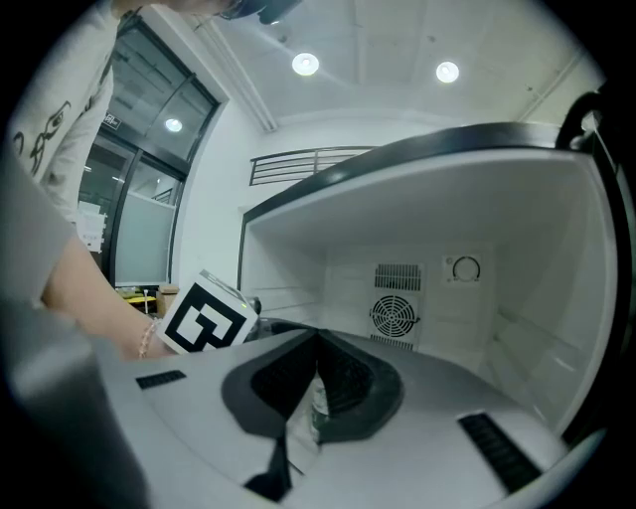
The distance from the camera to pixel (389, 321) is 251 mm.
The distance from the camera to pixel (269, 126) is 3201 mm.
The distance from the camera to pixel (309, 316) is 339 mm.
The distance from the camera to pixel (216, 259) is 2537 mm.
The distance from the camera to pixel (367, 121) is 2838 mm.
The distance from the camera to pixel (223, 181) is 2459 mm.
